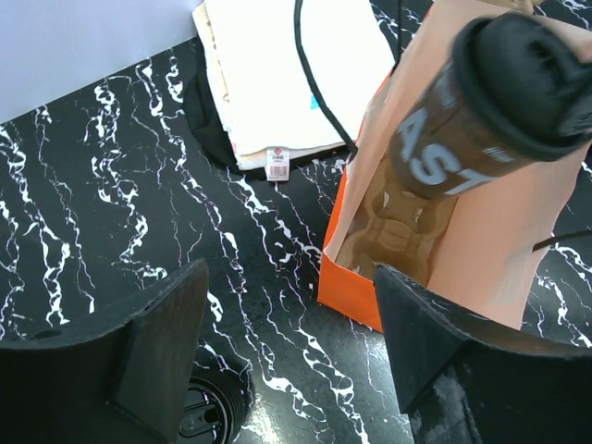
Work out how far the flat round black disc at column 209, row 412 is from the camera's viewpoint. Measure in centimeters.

36.0 cm

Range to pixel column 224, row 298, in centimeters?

45.8 cm

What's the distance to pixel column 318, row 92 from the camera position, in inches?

19.7 in

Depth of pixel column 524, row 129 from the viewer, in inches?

6.9 in

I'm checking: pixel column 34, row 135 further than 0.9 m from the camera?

no

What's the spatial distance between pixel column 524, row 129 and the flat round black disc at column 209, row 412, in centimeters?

35.9 cm

